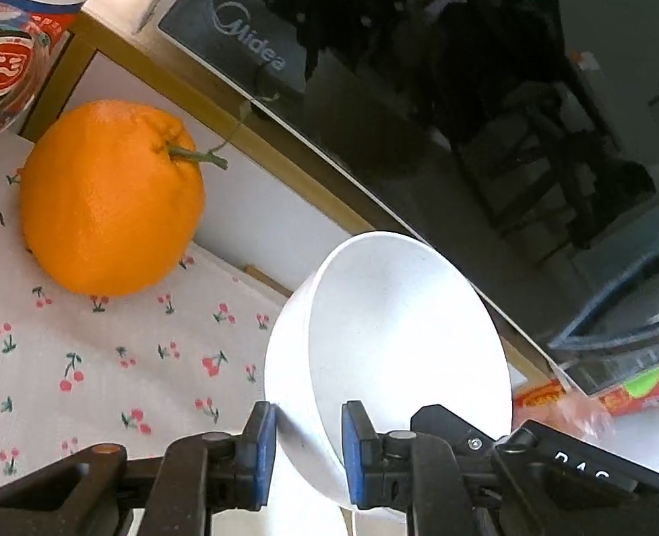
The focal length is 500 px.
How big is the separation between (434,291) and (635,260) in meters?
0.181

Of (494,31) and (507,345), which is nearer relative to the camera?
(494,31)

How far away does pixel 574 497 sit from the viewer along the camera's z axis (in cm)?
7.7

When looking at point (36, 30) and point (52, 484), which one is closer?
point (52, 484)

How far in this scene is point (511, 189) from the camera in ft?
0.828

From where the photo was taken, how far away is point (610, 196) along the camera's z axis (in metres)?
0.250

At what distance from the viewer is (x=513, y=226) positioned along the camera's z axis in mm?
269

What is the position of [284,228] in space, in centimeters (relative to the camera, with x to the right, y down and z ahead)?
(-2.9, -2.6, 32.7)

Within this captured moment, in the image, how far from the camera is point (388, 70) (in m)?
0.206

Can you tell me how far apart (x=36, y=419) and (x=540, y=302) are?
300 millimetres

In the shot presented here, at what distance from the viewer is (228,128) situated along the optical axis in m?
0.278

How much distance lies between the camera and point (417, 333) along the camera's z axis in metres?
0.203

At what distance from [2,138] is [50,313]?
10.5 cm

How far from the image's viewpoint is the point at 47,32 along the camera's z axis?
0.591 ft

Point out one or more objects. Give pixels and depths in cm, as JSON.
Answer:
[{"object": "white bowl", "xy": [393, 326], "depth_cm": 20.2}, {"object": "black microwave", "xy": [481, 77], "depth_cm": 20.6}, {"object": "cherry-print cloth", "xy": [9, 380], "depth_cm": 18.3}]

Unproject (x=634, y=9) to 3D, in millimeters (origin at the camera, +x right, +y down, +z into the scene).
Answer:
(134, -115, 169)

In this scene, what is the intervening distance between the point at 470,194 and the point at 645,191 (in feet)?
0.352

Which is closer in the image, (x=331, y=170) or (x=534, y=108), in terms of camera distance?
(x=534, y=108)
